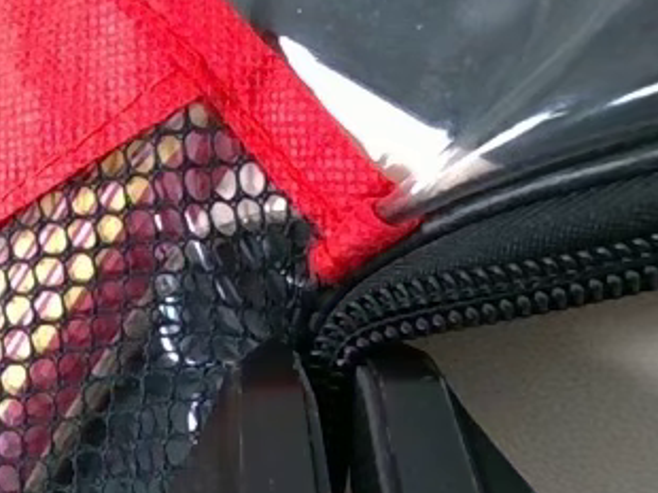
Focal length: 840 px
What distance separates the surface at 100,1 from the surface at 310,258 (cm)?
4.5 cm.

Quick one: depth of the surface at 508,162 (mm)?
83 mm.

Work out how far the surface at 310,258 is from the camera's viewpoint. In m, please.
0.088 m.

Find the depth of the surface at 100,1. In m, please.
0.105 m.

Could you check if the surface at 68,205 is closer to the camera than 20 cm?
Yes.

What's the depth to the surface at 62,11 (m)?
0.110 m.

